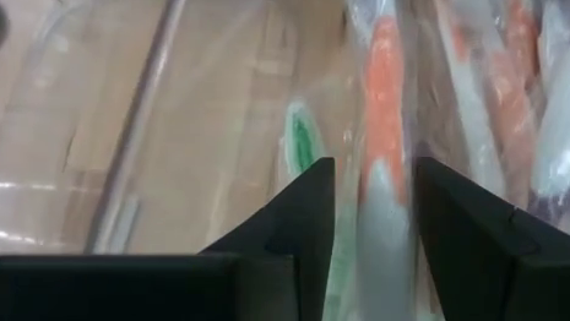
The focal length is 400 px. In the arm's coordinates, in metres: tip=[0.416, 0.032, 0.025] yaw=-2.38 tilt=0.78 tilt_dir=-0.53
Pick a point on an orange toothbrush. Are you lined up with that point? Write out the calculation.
Orange toothbrush: at (381, 109)
Spot straight below the gripper: (381, 175)
Gap right in the picture ≈ 0.003 m
Gap up in the picture ≈ 0.016 m
Picture right, in the arm's axes = (cos(yaw), sin(yaw)) = (cos(-2.38), sin(-2.38)) = (-0.724, -0.690)
Picture up, in the arm's axes = (-sin(yaw), cos(yaw)) = (0.690, -0.724)
Move = gap right * picture right + gap up * picture up = 0.003 * (-0.724, -0.690) + 0.016 * (0.690, -0.724) = (0.009, -0.014) m
New position = tip + move = (0.416, 0.032) + (0.009, -0.014) = (0.425, 0.018) m
Distance to move = sqrt(0.009^2 + (-0.014)^2) = 0.017 m
Lined up (within 0.02 m)? 0.017 < 0.02, so yes
